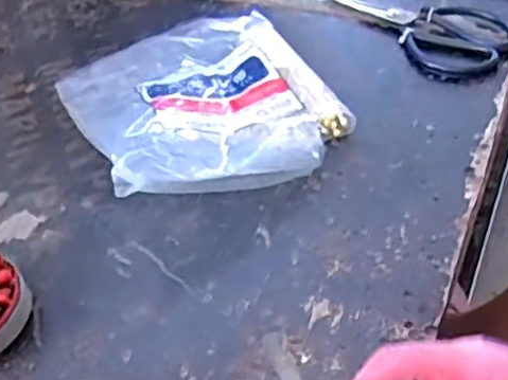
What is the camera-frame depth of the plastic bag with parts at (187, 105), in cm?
57.8
